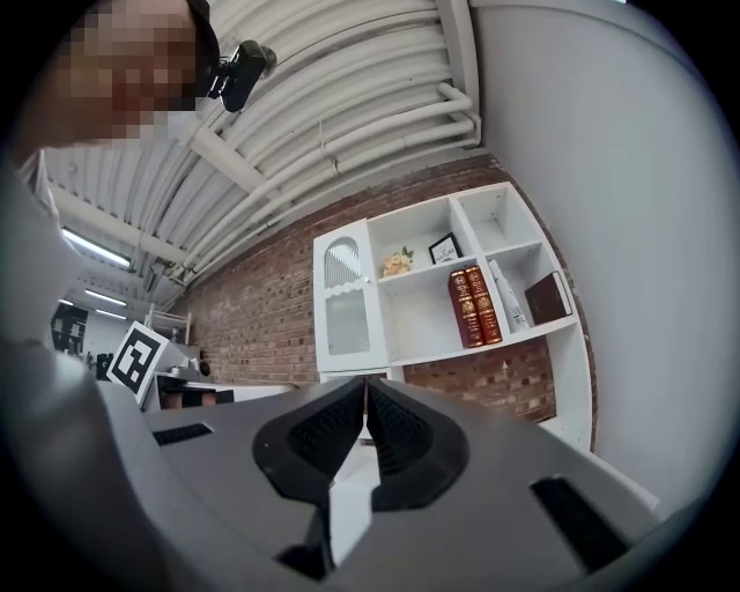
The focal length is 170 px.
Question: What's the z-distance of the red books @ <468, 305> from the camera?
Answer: roughly 54.5 cm

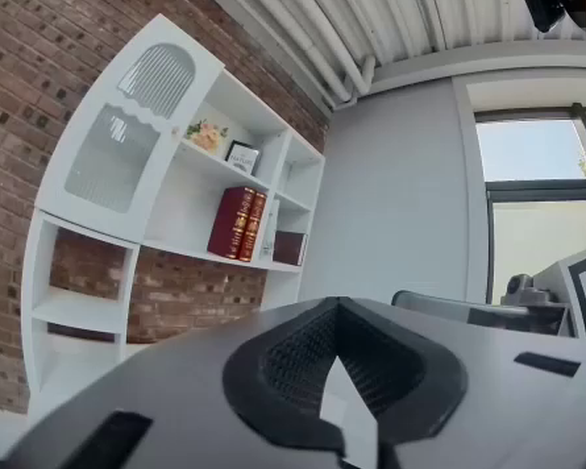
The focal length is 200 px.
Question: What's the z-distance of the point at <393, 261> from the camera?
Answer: roughly 99.7 cm

